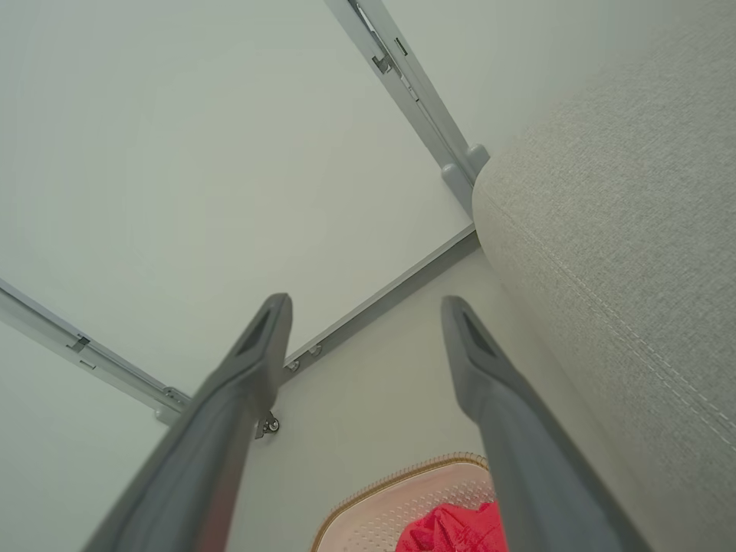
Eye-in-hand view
What's the 3D distance the point at (35, 204) to the point at (501, 59)? ~102.1 centimetres
Find the depth of the point at (208, 277). ~90.6 centimetres
How far into the scene is the point at (35, 204), counting from the camera? ~76.6 centimetres
Depth reading at the point at (367, 307)? ~110.2 centimetres
distance from camera to the point at (231, 253)? ~88.2 centimetres
Please tell me the depth of the point at (501, 59) as seen from the camera. ~73.9 centimetres
So how far away from us is the point at (697, 79) in this picture? ~30.5 centimetres
